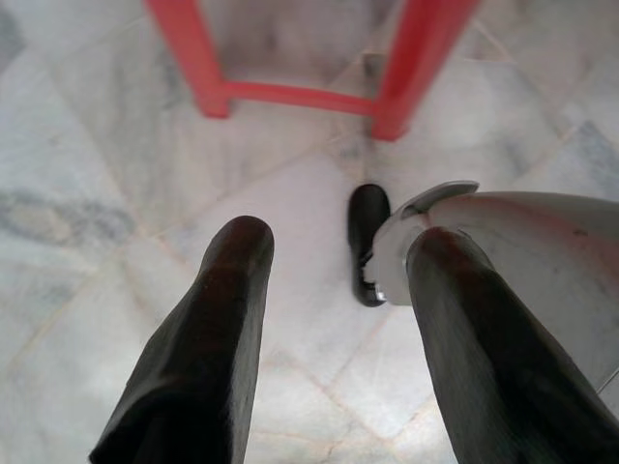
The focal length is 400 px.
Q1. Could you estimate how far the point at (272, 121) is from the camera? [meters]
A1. 0.641 meters or so.

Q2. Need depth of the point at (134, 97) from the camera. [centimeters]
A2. The point at (134, 97) sits about 63.8 centimeters away.

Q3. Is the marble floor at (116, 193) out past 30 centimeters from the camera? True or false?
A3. true

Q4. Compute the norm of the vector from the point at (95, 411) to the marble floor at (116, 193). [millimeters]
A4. roughly 375 millimeters

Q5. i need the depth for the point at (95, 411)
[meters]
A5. 0.673 meters, roughly.

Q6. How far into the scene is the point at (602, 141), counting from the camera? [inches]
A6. 25.6 inches from the camera.

